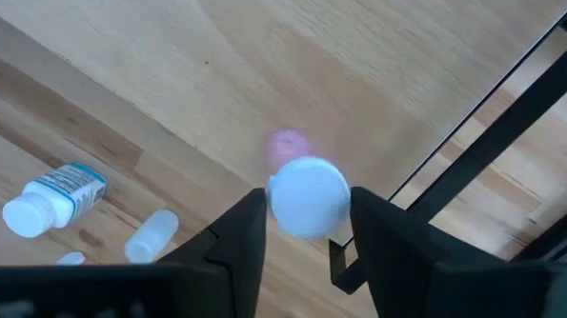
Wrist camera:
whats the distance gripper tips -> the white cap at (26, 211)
29.9 centimeters

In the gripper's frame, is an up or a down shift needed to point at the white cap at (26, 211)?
down

